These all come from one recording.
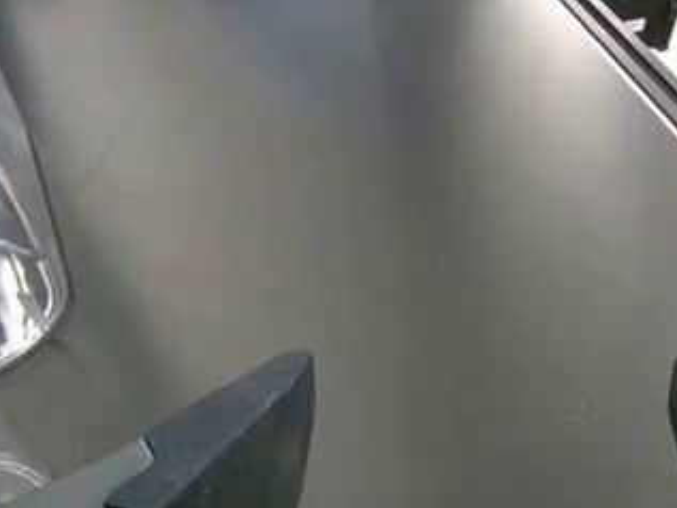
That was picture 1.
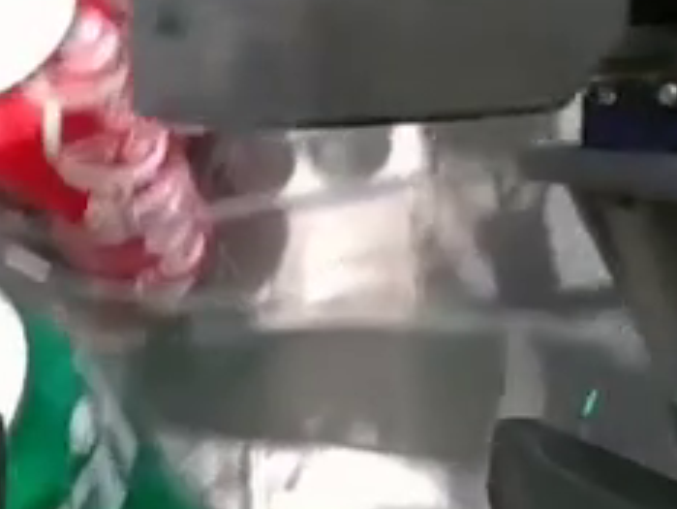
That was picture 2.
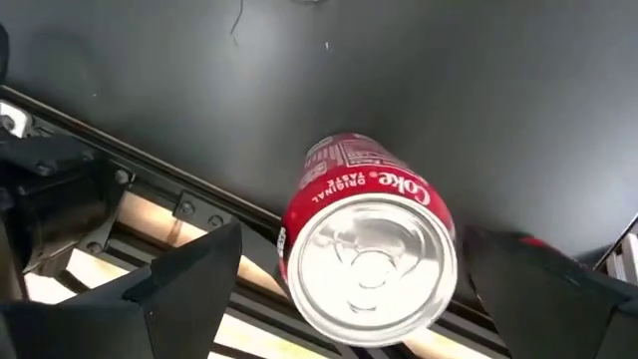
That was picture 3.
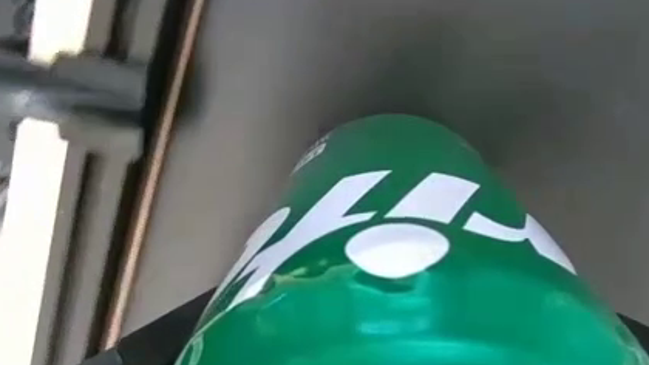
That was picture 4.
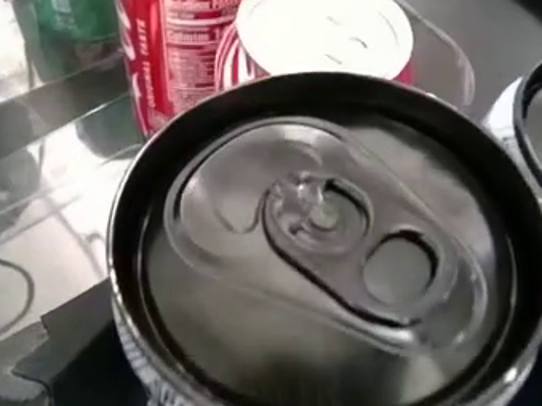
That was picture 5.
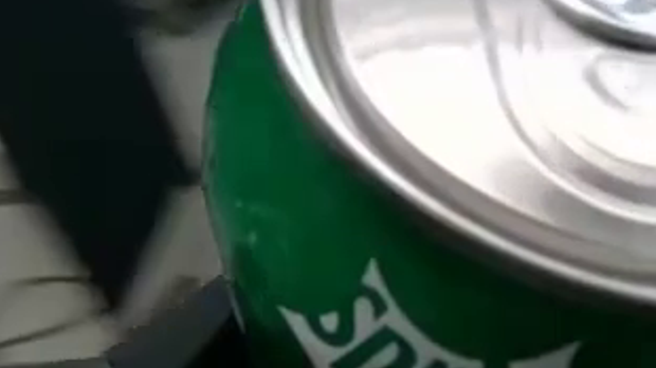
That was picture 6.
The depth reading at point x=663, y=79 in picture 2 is 4.9 in.
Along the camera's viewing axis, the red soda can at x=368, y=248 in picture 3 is 4.0 in out.
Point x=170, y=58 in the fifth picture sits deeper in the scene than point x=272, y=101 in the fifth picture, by 5.0 in.
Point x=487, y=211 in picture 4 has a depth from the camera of 3.0 in.
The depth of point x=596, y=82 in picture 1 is 12.5 in.
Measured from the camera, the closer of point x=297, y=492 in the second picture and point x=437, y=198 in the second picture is point x=297, y=492 in the second picture.
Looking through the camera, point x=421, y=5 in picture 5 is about 14.8 in away.
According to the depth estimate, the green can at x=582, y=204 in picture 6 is 2.1 in from the camera.
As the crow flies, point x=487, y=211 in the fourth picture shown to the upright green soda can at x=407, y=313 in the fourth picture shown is 1.1 in.
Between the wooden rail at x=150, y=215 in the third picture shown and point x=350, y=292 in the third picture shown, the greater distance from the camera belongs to the wooden rail at x=150, y=215 in the third picture shown.
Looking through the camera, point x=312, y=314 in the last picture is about 2.5 in away.
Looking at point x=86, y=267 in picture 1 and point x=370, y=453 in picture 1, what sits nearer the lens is point x=370, y=453 in picture 1.
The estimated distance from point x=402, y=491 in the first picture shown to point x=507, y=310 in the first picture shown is 2.9 in.
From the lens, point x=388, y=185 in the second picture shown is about 14.4 in away.
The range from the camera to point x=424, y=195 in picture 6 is 2.1 in.
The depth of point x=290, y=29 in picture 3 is 7.9 in.
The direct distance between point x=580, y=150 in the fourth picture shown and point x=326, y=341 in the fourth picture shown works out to 4.7 in.
